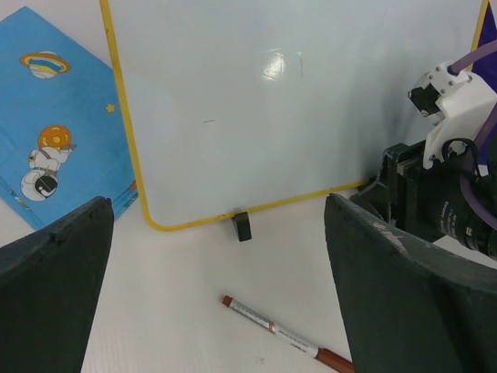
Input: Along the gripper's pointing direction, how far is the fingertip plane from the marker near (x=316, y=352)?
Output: 1.0cm.
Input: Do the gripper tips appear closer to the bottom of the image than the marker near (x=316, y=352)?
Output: No.
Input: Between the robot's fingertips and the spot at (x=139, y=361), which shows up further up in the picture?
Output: The robot's fingertips.
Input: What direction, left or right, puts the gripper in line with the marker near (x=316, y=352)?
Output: Right.
